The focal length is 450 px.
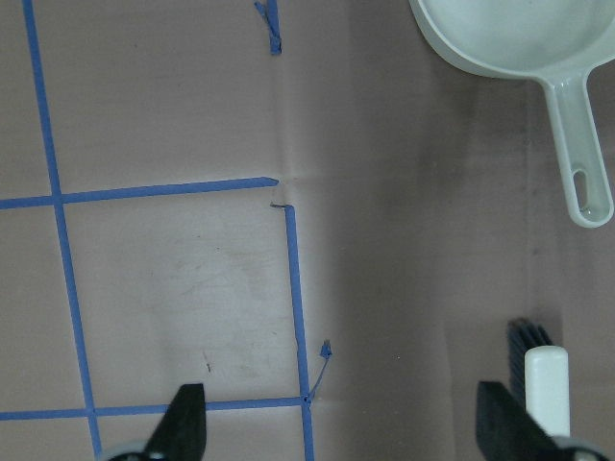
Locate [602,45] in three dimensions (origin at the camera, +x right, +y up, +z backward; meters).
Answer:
(0.269, 0.172, -0.408)

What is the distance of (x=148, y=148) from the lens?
17.82 inches

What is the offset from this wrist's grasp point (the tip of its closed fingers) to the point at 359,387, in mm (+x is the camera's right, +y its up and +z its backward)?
(41, -109, -317)

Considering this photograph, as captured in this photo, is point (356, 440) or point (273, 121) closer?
point (273, 121)

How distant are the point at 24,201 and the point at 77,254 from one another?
0.077 m

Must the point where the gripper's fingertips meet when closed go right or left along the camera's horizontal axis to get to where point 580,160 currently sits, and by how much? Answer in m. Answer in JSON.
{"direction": "right", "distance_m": 0.209}

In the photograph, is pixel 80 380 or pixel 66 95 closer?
pixel 66 95

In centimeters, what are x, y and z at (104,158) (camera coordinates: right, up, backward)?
(-21.0, 7.5, -45.6)

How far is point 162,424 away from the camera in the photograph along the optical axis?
0.390 ft

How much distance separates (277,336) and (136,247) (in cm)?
17.5

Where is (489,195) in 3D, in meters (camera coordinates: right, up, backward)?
(0.179, 0.037, -0.445)

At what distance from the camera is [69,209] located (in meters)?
0.464

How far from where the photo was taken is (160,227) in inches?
18.22

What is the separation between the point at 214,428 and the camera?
491 millimetres

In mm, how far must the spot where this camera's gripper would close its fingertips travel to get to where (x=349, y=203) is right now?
305

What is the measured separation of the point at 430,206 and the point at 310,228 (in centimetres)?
12.3

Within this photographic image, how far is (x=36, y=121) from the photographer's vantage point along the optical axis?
1.487ft

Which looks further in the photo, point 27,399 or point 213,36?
point 27,399

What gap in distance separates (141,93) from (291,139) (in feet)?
0.514

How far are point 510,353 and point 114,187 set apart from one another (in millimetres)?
446

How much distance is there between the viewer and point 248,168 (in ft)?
1.480

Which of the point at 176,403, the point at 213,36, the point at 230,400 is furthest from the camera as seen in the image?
the point at 230,400

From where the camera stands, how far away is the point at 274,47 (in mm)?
434

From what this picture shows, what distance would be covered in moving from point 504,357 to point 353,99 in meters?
0.310

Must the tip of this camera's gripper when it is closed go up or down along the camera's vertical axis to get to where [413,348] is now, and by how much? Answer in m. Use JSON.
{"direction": "down", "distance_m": 0.064}

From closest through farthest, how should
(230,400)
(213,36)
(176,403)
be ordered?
(176,403) < (213,36) < (230,400)

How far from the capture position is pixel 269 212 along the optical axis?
0.456 metres
